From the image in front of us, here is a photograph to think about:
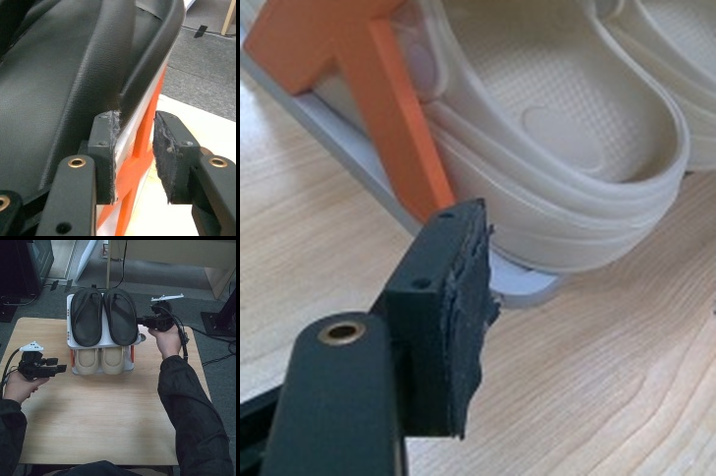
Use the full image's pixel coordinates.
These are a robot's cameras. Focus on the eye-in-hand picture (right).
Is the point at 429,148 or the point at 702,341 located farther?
the point at 702,341

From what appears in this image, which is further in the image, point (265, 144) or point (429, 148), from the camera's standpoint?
point (265, 144)

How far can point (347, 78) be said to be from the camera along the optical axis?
0.194 metres

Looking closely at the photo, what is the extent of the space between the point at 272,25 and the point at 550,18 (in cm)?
11.2

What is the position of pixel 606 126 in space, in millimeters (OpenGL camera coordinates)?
(54, 47, -217)

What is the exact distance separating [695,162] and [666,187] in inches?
2.59

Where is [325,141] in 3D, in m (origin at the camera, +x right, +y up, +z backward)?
(-0.065, 0.042, -0.240)

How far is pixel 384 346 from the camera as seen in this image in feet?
0.239

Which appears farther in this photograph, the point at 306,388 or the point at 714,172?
the point at 714,172

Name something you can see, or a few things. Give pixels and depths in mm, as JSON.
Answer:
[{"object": "beige clogs", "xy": [574, 99], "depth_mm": 223}]

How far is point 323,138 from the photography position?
0.241 m

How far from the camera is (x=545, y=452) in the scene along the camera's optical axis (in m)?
0.184

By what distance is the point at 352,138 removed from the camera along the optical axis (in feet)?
0.773

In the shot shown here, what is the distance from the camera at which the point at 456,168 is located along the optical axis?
0.196 m

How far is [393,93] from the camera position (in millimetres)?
176

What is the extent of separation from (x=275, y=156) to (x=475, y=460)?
152 millimetres

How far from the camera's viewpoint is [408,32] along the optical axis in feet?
0.596

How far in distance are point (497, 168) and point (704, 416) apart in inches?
5.00
